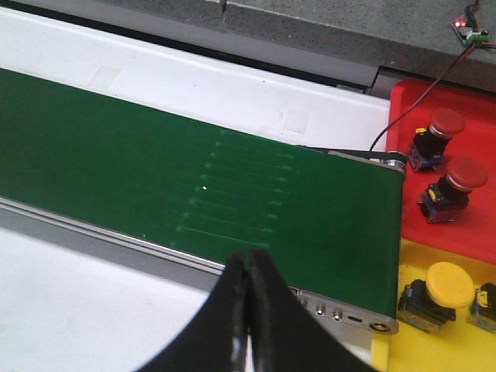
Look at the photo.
Operator: Is the width of the yellow button seen at (450, 286) too great for fingers that open to 5.9 cm?
Robot: No
Operator: Which way, right or left, should the yellow button seen at (450, 286) be shifted to be centred horizontally in the image?
Robot: Left
Operator: If the red tray seen at (469, 236) had to go to where the red button seen at (446, 120) is, what would the move be in the camera's left/right, up/down and forward/back directions?
Robot: 2.5 cm left, 12.6 cm up, 0.1 cm back
Operator: Does the red button seen at (446, 120) stay within the width that fits between gripper fingers opened to 5 cm?
Robot: Yes
Operator: To bring the yellow button seen at (450, 286) over to the red button seen at (446, 120), does the robot need to move it down or up in the image?
Robot: Up
